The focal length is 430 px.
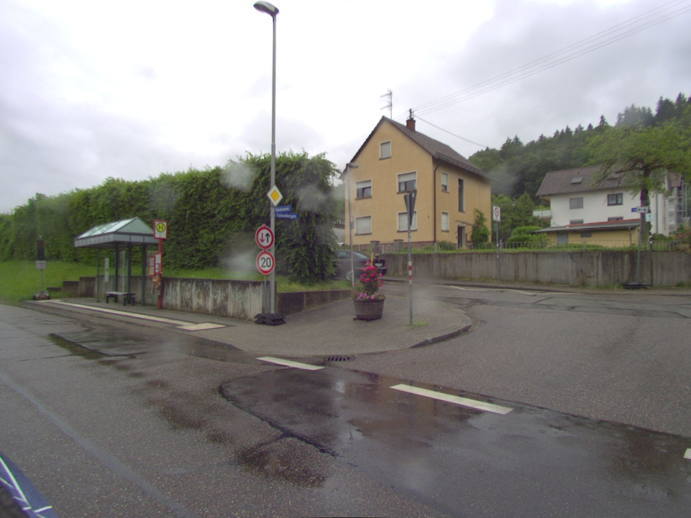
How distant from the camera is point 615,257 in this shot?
1576 cm

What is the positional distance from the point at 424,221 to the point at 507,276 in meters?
12.2

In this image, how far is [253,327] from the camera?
10.7m

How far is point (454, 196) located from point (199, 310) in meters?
22.9

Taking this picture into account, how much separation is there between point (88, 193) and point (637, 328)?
26135 millimetres

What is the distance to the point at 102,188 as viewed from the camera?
2287 cm

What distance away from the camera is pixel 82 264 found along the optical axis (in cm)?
2575

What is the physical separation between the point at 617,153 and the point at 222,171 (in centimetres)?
1891

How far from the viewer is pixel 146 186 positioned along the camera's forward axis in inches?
807

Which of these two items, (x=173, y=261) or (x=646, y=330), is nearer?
(x=646, y=330)

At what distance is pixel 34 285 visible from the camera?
2321 cm

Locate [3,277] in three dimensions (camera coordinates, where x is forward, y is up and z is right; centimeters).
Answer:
(3040, -127, -2396)

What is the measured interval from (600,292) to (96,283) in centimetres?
1940

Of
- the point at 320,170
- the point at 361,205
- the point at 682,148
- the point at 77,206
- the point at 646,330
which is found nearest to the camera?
the point at 646,330

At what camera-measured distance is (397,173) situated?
3108cm

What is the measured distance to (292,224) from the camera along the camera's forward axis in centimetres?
1343

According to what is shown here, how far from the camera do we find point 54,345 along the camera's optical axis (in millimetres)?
8733

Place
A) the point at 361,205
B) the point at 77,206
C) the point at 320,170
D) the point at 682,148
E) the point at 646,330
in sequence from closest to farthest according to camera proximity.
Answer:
the point at 646,330 → the point at 320,170 → the point at 682,148 → the point at 77,206 → the point at 361,205

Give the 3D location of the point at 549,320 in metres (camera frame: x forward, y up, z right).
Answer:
(9.55, -1.34, 4.55)

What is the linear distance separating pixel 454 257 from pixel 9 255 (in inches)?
1490

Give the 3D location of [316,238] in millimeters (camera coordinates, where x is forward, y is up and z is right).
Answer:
(13223, 602, -895)

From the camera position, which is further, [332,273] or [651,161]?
[651,161]

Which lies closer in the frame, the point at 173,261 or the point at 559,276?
the point at 559,276
